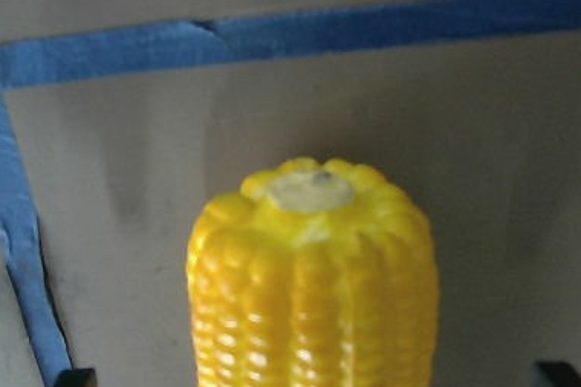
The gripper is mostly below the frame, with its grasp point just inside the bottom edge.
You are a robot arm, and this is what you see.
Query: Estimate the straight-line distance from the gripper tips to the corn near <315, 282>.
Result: About 47 millimetres.
